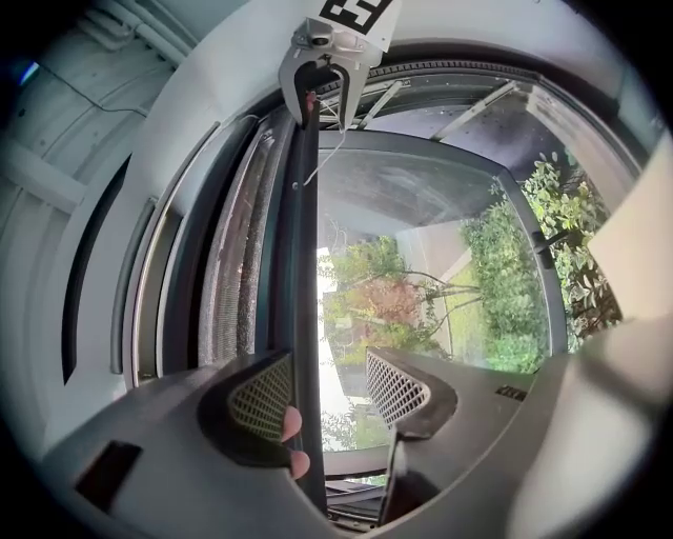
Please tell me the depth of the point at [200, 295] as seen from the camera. 6.0 inches from the camera.
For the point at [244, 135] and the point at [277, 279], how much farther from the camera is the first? Around 4.9 inches, I think.
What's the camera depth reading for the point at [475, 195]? Close to 14.7 inches.
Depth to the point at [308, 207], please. Estimated at 5.7 inches.
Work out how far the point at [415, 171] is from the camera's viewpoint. Close to 14.9 inches.
